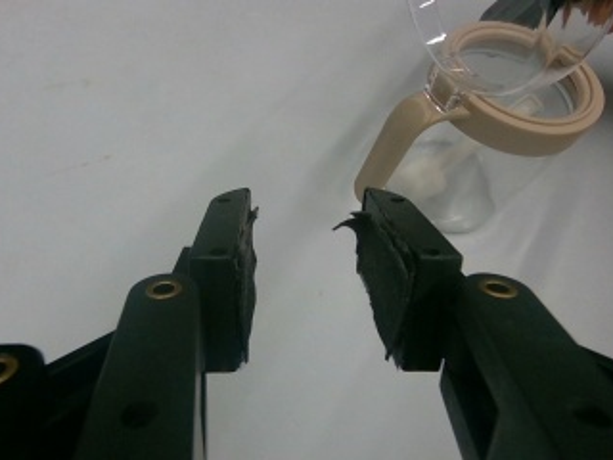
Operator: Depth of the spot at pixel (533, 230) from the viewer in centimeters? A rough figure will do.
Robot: around 28 cm
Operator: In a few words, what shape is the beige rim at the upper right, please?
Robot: A round ring
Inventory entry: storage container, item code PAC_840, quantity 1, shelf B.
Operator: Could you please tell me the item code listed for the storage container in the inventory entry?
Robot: The item code listed for the storage container is PAC_840.
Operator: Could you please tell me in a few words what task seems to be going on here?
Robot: Handling a clear lidded container
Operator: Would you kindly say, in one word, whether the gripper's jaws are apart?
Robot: Yes
